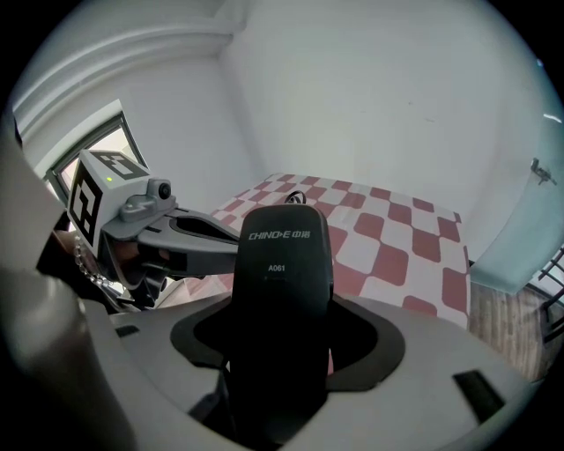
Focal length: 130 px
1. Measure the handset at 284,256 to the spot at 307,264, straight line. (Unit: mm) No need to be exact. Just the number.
15
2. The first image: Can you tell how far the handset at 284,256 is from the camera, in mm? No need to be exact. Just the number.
79
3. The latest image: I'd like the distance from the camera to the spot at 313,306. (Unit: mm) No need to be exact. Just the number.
74
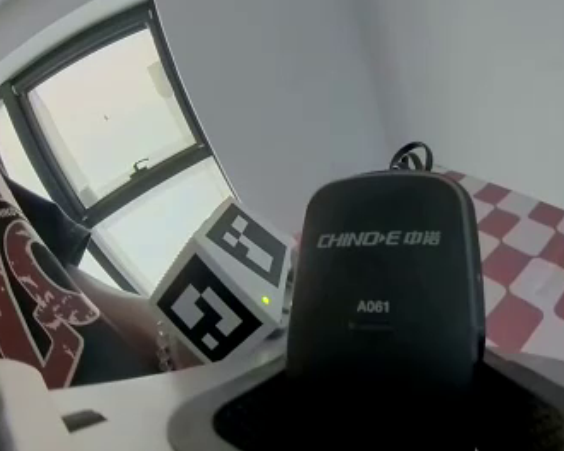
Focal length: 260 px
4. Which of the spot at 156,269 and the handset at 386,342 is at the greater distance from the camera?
spot at 156,269
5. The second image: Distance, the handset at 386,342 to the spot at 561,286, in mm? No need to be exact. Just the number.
389
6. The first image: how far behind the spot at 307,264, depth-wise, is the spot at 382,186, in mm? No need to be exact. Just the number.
742
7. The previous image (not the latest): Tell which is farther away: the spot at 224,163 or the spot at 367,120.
spot at 224,163
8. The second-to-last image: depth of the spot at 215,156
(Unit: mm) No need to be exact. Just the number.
1205
